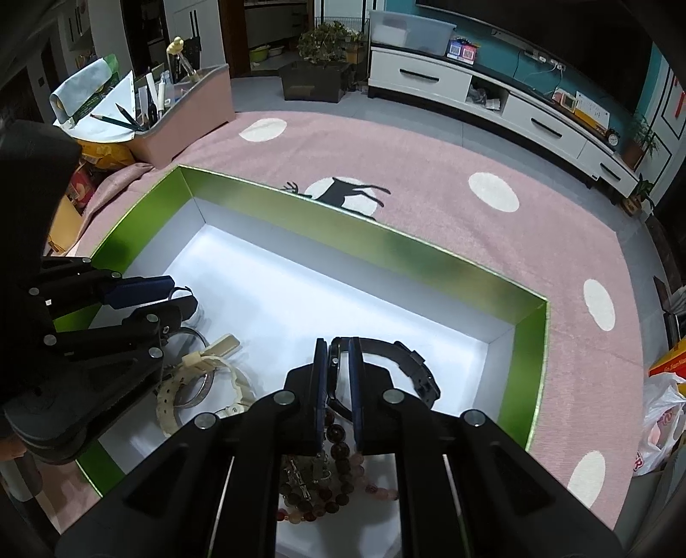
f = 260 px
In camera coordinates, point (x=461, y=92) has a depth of 44.3 in.
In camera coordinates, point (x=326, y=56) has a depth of 49.5 in.
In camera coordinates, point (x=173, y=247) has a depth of 7.8 in.
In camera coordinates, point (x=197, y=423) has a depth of 2.4 in.
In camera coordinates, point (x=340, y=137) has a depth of 12.2 in.
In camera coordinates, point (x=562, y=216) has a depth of 10.2 in.
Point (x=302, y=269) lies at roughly 8.0 in from the camera.
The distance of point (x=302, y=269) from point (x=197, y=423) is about 5.9 in.
